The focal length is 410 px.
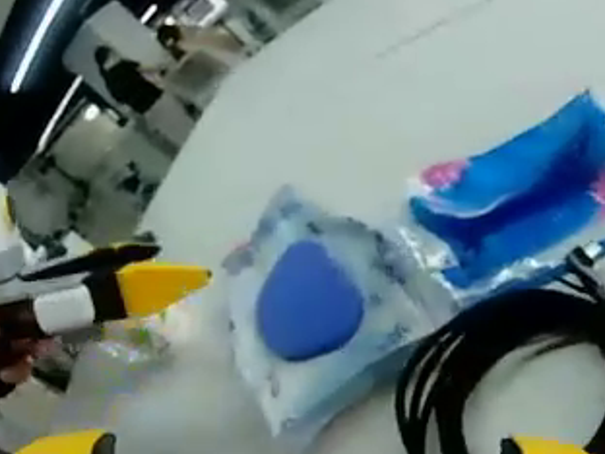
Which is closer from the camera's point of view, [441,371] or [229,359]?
[441,371]

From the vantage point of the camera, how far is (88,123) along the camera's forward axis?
4.645 metres

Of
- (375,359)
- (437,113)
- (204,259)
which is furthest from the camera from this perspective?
(204,259)

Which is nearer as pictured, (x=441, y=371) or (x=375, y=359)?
(x=441, y=371)

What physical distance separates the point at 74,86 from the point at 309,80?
17.916ft

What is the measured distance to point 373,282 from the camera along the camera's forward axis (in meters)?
0.249

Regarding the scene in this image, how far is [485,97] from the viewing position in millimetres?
294

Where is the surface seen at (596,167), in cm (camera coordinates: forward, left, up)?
(17.5, -15.5, 3.3)

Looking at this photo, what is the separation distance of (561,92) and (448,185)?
0.116 m

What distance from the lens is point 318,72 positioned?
61.3 centimetres

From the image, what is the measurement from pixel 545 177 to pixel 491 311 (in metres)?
0.077

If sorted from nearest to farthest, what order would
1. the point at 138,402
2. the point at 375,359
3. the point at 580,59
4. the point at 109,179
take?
1. the point at 375,359
2. the point at 580,59
3. the point at 138,402
4. the point at 109,179

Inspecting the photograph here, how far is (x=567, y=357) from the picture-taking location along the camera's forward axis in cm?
14.5

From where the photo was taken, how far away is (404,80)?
40.5cm

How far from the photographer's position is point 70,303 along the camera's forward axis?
18.2 centimetres

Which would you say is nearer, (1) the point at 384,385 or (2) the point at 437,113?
(1) the point at 384,385

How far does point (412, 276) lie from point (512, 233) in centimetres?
6.4

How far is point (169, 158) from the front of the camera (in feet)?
13.682

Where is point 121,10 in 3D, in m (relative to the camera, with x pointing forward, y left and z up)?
(4.592, 2.426, 2.950)

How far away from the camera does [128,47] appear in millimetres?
4727

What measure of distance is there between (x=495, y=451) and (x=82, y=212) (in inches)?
219.13

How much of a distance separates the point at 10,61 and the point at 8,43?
391 millimetres

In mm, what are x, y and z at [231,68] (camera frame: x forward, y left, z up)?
(2688, 490, 1108)
